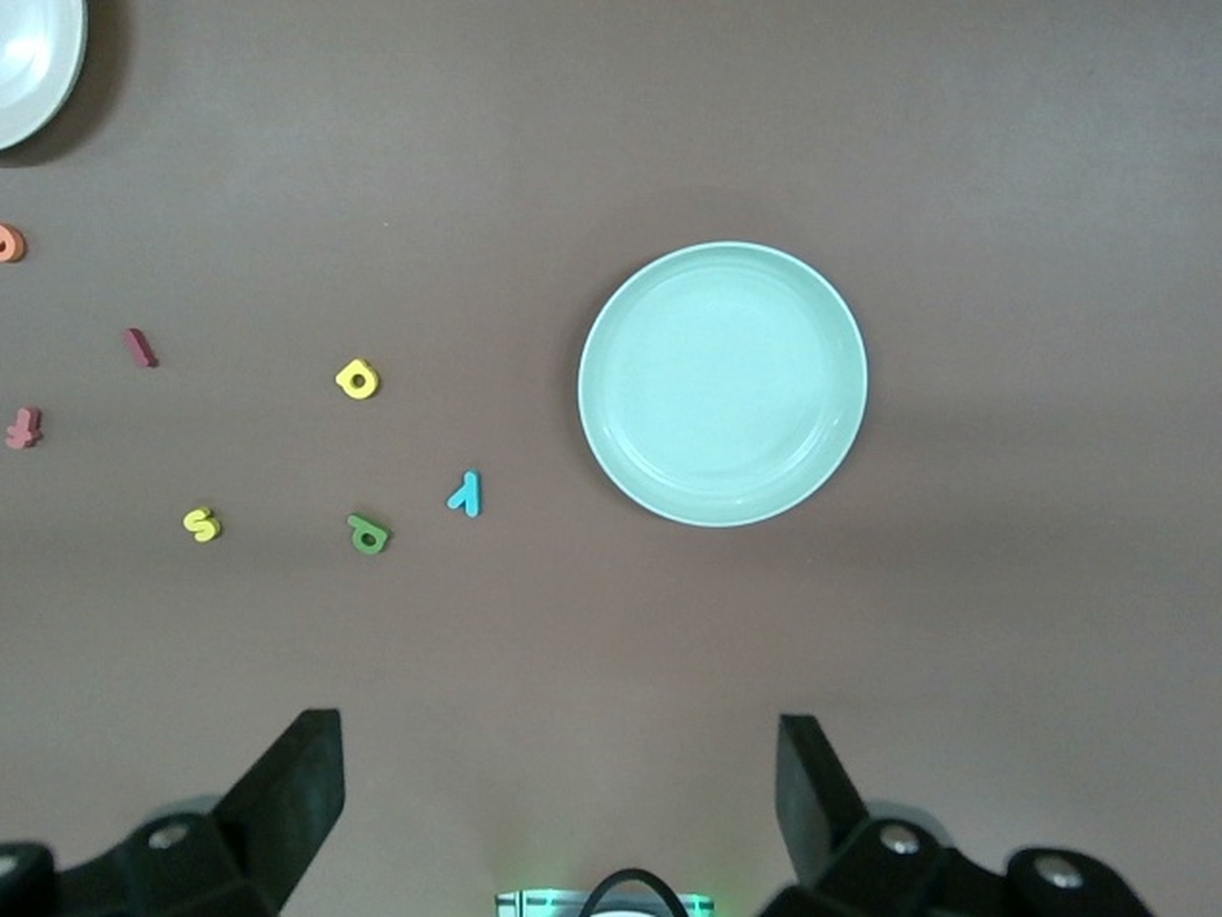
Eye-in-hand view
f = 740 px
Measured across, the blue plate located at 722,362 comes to 20 cm.
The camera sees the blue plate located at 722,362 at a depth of 52 cm.
